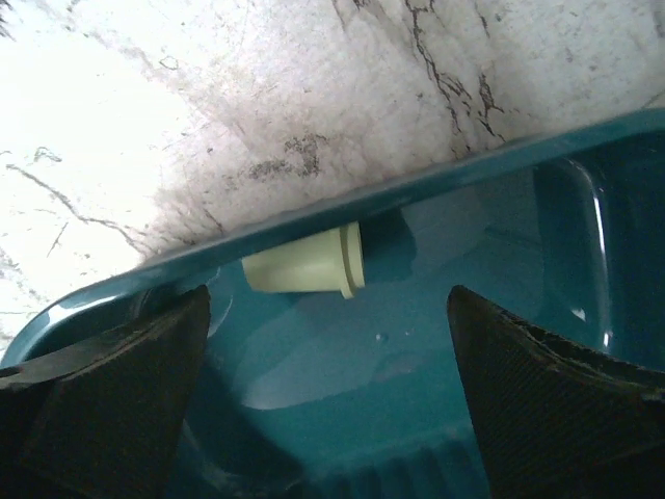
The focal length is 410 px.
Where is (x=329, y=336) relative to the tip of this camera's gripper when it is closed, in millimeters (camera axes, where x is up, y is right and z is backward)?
(-21, 3, -41)

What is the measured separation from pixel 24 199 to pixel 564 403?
0.634 ft

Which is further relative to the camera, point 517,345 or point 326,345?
point 326,345

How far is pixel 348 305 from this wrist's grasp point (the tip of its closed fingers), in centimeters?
3.9

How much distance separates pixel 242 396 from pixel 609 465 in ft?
0.536

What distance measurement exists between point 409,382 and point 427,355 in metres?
0.017

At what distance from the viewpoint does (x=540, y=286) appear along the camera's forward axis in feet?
0.616

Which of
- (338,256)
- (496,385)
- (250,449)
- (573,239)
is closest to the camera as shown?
(496,385)

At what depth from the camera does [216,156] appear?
162 millimetres

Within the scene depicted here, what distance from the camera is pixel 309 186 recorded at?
6.66 inches

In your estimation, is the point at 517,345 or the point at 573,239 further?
the point at 573,239

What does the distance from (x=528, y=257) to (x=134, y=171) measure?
172mm

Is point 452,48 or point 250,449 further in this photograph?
point 250,449

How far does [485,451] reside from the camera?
0.113 metres

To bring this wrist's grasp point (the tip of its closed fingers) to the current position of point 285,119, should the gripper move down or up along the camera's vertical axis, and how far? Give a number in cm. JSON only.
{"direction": "up", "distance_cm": 7.0}

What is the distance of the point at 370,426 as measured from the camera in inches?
8.21

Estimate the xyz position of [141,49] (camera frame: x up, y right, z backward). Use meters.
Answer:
(0.074, -0.070, -0.147)

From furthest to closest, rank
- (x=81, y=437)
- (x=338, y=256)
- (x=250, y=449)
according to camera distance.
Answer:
(x=250, y=449)
(x=338, y=256)
(x=81, y=437)

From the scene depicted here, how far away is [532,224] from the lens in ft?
0.582

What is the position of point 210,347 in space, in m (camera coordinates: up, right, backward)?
(-0.044, -0.057, -0.186)

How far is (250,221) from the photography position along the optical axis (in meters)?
0.172

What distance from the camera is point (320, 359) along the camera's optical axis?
19.4 centimetres

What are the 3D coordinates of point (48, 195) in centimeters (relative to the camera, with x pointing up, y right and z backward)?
(2.2, -11.4, -16.1)

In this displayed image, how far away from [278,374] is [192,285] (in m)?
0.059

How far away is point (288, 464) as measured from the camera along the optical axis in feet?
0.697

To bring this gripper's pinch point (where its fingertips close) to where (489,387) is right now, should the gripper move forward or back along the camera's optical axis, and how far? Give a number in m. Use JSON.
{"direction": "back", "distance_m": 0.040}

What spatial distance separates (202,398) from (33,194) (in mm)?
114
